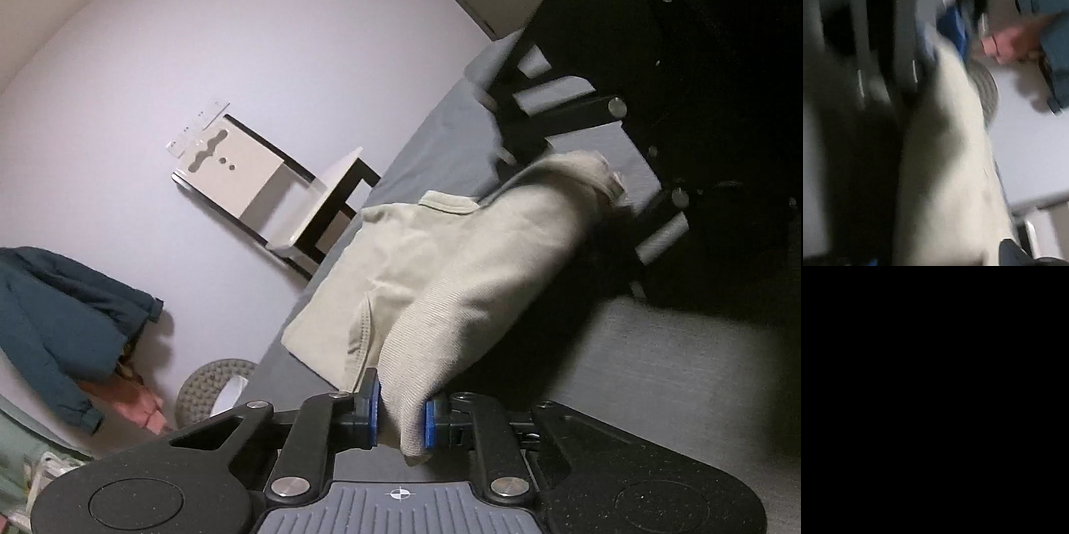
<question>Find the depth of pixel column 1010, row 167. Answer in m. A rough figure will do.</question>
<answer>1.6 m</answer>
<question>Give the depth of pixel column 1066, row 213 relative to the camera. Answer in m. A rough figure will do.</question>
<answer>1.4 m</answer>
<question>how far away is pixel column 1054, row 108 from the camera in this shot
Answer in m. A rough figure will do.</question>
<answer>1.4 m</answer>
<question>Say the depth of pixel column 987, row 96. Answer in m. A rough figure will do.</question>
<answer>1.6 m</answer>
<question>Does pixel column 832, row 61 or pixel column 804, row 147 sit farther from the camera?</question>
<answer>pixel column 832, row 61</answer>
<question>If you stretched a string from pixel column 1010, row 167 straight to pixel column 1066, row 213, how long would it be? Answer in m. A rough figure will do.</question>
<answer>0.4 m</answer>
